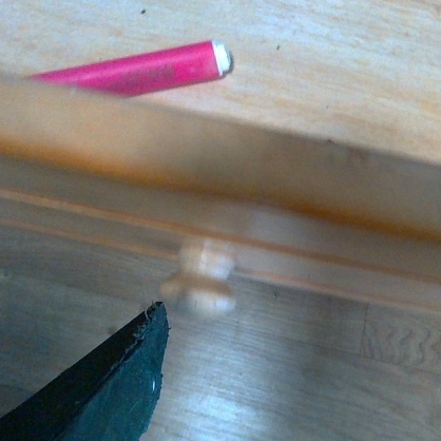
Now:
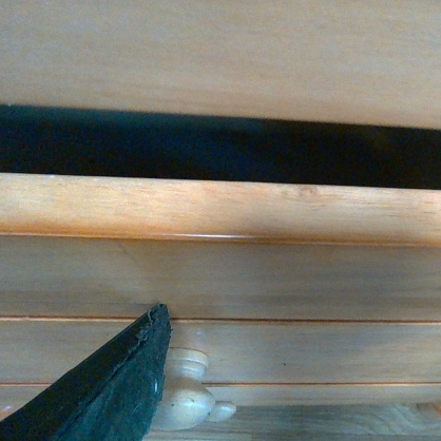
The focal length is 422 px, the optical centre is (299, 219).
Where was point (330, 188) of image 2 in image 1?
moved
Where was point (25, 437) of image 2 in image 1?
on the gripper
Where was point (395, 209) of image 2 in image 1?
moved
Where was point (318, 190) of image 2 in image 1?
moved
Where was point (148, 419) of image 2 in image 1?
on the gripper
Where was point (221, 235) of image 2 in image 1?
moved
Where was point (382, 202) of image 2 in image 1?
moved
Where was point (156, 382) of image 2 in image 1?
on the gripper
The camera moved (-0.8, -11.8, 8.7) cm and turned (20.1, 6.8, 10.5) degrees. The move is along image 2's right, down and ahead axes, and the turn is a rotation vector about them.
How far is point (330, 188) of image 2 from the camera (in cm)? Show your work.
Match in image 1: it moved, so can't triangulate
Depth by eye ≈ 7.3 cm
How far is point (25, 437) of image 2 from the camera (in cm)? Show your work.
Match in image 1: it moves with the camera, so can't triangulate
Depth by eye ≈ 6.0 cm
